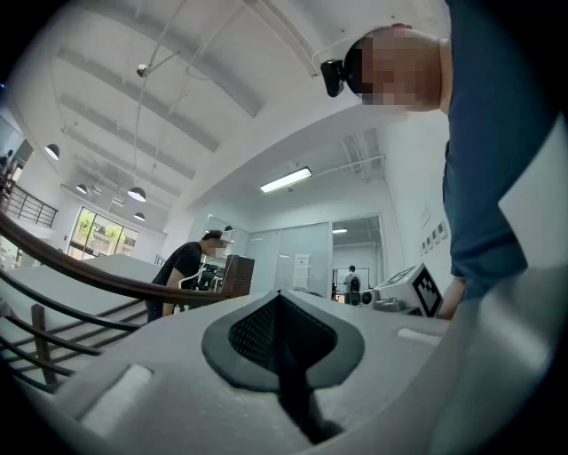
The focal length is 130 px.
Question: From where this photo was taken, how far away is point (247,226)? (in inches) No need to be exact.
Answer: 159 inches.

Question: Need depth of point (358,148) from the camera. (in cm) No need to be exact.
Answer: Roughly 201 centimetres from the viewpoint.

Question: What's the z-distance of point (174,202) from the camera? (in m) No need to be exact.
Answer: It's 4.59 metres away.

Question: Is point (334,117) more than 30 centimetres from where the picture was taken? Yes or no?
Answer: yes

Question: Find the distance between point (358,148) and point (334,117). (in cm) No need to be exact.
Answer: I'd say 172 centimetres.

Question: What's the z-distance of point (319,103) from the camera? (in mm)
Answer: Approximately 890 millimetres.

